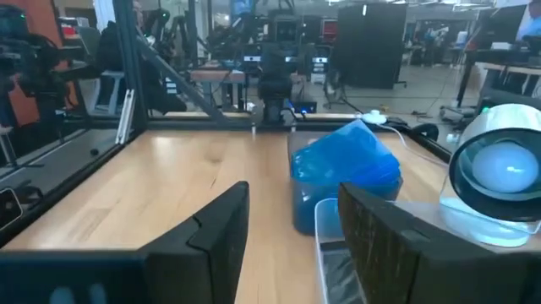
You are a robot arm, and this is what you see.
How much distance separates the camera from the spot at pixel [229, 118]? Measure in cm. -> 76.3 cm
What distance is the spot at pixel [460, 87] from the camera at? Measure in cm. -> 323.1 cm
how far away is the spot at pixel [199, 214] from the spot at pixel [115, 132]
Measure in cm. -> 76.0 cm
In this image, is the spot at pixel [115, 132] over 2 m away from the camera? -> no
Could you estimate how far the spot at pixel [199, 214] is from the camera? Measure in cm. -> 7.4 cm
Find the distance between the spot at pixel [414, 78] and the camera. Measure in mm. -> 3535 mm
